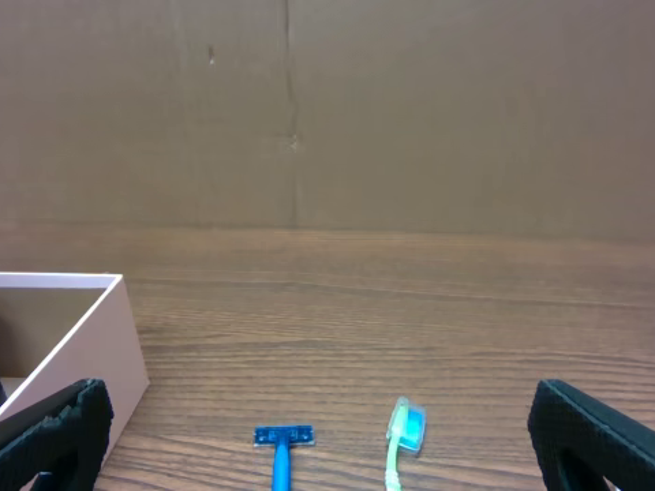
The camera sees the spot at (208,194) at a depth of 63 centimeters.
The image puts the spot at (528,381) at a depth of 36 centimeters.
Measured from the camera, the spot at (445,94) is 54 centimeters away.
The camera depth at the spot at (509,308) is 46 centimeters.
The camera's distance to the spot at (583,115) comes out to 54 centimeters.
Measured from the camera, the spot at (208,216) is 65 centimeters away.
